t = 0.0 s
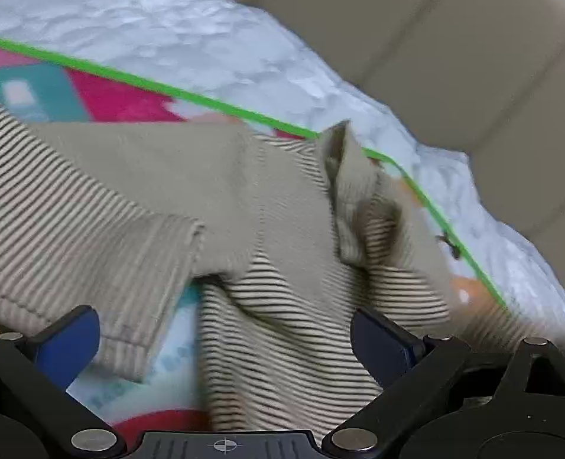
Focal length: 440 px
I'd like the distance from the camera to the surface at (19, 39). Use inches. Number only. 10.4
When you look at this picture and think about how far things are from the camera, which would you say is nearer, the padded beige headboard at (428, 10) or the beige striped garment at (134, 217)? beige striped garment
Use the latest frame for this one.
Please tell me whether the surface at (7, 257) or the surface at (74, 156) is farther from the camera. surface at (74, 156)
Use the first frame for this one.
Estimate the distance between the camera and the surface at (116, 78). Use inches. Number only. 11.7
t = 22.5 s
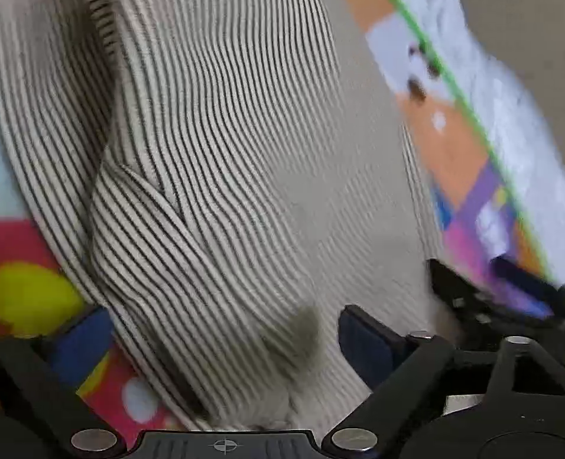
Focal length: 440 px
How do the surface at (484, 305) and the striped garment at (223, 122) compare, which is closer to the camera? striped garment at (223, 122)
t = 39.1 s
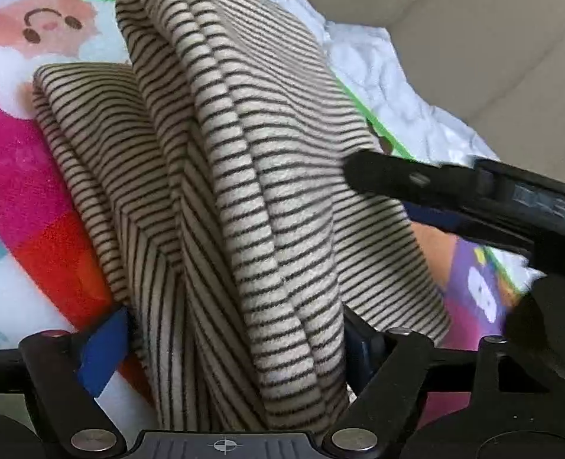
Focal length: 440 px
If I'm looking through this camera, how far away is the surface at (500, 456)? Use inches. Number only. 2.3
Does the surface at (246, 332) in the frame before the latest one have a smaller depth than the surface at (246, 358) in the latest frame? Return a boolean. False
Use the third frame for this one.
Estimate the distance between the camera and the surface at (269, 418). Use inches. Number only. 4.3
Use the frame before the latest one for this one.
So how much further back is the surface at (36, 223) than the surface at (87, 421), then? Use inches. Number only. 2.9
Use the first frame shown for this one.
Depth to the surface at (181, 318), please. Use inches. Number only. 8.7
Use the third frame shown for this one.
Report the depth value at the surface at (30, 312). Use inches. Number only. 5.2
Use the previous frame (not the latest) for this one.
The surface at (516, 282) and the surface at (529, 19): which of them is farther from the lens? surface at (529, 19)
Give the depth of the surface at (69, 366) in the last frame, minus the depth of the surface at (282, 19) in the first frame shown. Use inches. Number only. -19.2
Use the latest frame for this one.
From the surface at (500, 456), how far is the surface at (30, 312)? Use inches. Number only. 5.5
